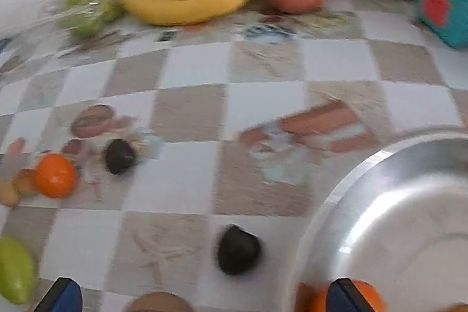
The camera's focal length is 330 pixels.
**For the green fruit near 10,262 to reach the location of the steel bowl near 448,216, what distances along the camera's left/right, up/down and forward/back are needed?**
right: 0.303 meters, up: 0.035 meters, back: 0.036 meters

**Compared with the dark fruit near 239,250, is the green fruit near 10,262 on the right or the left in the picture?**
left

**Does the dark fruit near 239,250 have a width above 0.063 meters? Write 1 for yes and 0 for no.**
0

